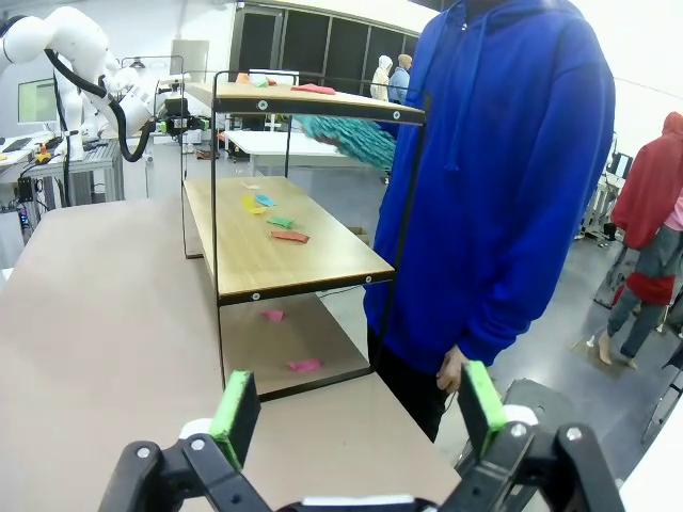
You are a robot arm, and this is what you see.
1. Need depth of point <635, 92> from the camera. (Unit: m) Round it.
Looking through the camera, point <635, 92> is about 3.79 m away.
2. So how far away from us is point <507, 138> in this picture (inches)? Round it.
Point <507, 138> has a depth from the camera of 18 in.
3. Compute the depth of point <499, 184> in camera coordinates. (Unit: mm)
From where the picture was taken, point <499, 184> is about 504 mm away.
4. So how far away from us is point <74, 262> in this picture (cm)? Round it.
The estimated depth of point <74, 262> from the camera is 65 cm.
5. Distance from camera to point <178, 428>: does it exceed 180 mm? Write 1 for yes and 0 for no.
1
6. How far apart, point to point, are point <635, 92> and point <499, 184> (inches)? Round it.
As the crow flies, point <635, 92> to point <499, 184> is 219 in.
